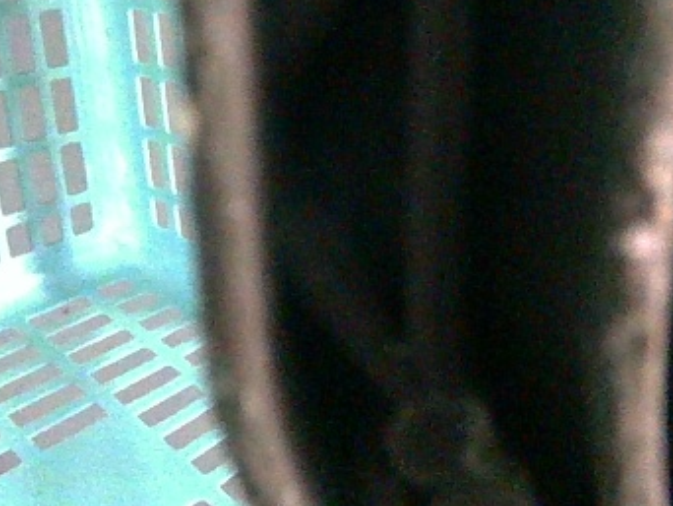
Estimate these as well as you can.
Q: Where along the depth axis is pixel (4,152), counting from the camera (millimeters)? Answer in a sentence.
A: I'd estimate 319 mm.
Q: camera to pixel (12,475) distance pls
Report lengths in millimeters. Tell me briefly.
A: 265 mm.
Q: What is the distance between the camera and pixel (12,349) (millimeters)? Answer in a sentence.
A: It's 317 mm away.
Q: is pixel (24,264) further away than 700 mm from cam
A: no
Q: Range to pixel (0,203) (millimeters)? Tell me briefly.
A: Somewhere near 326 mm.
